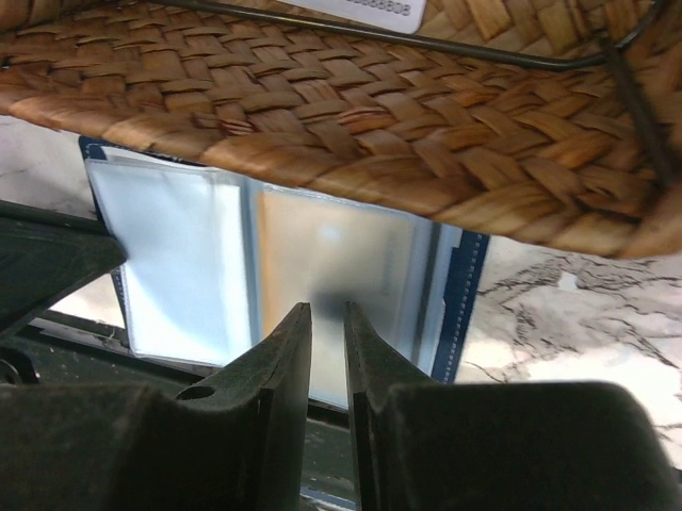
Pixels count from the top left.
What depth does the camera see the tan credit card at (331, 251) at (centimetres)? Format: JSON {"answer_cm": 15}
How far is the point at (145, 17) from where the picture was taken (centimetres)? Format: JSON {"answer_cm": 12}
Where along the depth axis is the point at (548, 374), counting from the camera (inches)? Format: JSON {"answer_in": 6}
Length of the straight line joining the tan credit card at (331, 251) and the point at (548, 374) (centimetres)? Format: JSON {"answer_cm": 9}
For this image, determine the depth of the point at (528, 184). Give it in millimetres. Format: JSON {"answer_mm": 60}
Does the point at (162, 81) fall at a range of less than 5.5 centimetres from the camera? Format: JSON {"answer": false}
